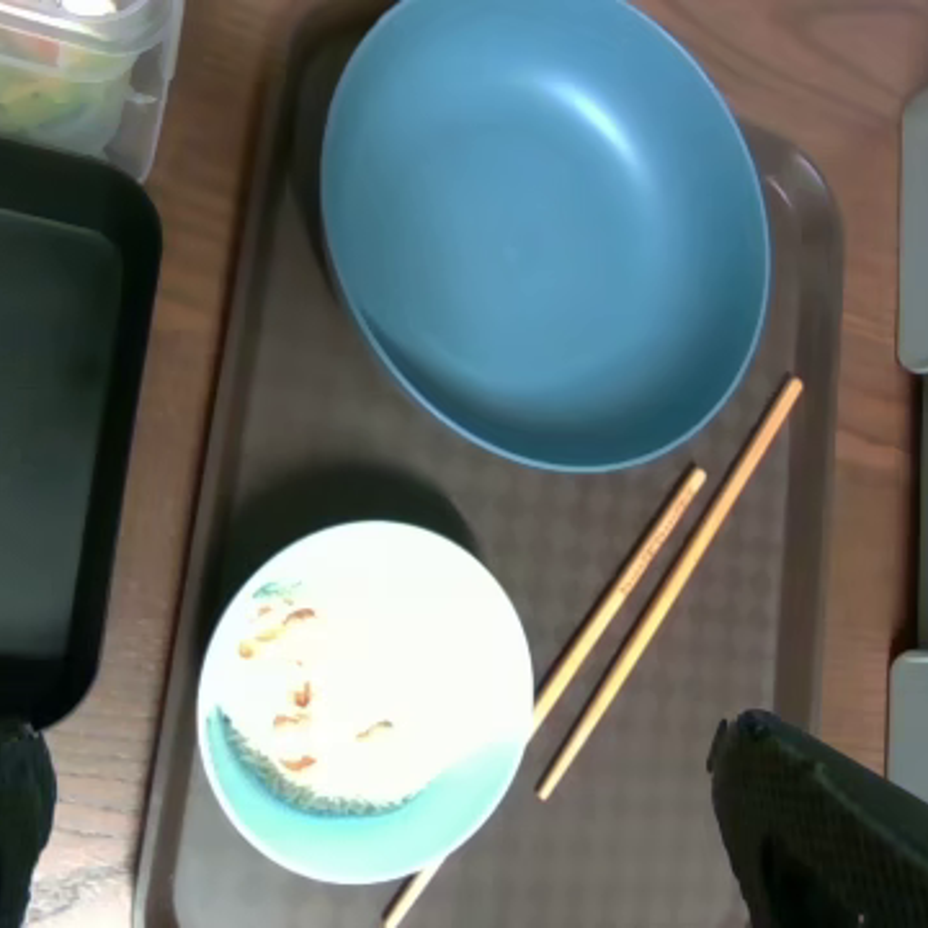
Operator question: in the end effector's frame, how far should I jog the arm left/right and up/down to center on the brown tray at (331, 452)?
Left 18 millimetres, down 70 millimetres
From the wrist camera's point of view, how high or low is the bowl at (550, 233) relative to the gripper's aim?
Up 1 millimetre
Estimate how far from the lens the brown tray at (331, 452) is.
334 millimetres
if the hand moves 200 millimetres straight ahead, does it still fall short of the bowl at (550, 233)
Yes
